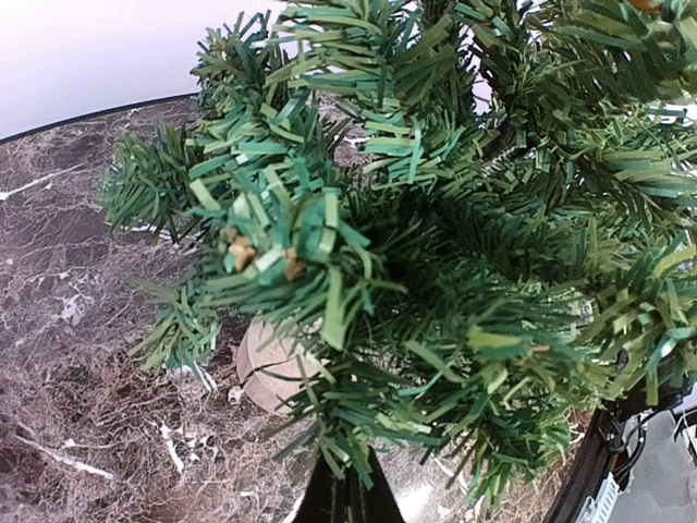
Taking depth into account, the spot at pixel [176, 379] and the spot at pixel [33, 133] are 35 centimeters apart.
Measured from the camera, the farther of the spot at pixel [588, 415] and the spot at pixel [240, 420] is the spot at pixel [588, 415].
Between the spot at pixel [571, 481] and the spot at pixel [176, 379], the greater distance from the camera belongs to the spot at pixel [571, 481].
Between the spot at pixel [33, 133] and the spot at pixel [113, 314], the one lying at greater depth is the spot at pixel [33, 133].
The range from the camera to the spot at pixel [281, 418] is 29 centimeters.
